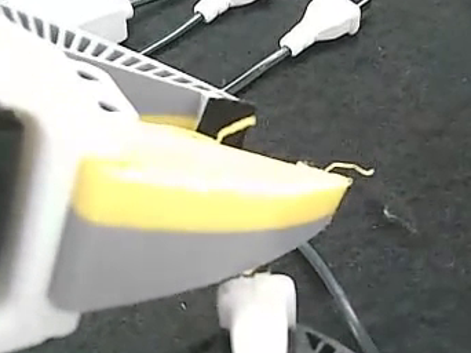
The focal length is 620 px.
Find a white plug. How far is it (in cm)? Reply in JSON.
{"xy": [332, 17], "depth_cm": 28.3}
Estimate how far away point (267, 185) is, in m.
0.100
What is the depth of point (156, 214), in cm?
8.7
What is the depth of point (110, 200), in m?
0.082
